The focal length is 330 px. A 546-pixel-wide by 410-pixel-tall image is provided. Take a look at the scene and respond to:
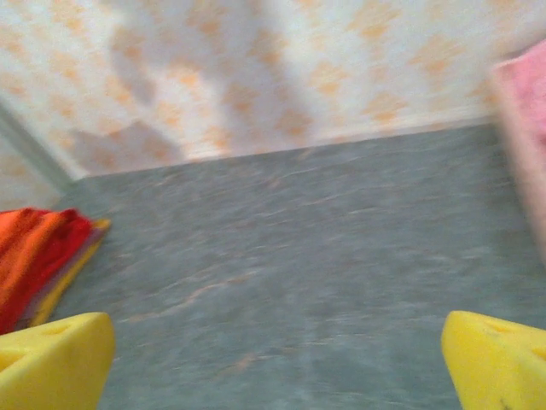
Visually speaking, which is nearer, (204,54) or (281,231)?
(281,231)

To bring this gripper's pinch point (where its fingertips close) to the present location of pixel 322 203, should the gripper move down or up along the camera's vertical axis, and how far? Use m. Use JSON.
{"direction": "up", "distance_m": 0.033}

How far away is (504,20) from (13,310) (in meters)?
0.691

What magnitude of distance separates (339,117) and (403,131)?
9.7cm

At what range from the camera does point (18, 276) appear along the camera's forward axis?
1.393 feet

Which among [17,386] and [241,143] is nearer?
[17,386]

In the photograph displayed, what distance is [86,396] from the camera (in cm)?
8.2

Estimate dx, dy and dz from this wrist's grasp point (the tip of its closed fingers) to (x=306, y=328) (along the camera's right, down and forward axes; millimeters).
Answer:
(29, 88, 232)

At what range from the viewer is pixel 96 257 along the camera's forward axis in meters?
0.521

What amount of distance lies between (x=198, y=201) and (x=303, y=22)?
0.302 meters

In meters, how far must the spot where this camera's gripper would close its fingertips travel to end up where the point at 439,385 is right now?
0.233

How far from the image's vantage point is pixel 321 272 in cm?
36.6

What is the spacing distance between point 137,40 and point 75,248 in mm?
328

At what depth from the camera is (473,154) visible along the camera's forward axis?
415 mm

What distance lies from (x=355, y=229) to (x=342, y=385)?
17.1 centimetres

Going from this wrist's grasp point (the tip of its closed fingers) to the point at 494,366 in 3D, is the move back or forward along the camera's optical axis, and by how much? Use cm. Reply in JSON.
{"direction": "back", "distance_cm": 2.0}

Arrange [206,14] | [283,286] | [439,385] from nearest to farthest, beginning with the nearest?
[439,385]
[283,286]
[206,14]

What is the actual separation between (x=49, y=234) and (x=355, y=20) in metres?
0.501

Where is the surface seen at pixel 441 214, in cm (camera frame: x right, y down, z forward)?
(18.3, 1.4, 36.8)

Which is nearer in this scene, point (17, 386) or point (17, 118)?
point (17, 386)

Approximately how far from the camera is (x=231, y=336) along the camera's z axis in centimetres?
34.6

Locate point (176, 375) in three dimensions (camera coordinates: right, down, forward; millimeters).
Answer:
(-101, 175, 335)

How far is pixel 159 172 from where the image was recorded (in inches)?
25.65

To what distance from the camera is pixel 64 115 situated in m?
0.645

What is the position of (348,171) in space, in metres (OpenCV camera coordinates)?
(0.101, -0.044, 0.471)

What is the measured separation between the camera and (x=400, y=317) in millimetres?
303

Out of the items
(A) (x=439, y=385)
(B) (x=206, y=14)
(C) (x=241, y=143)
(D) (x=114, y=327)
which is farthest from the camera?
(C) (x=241, y=143)
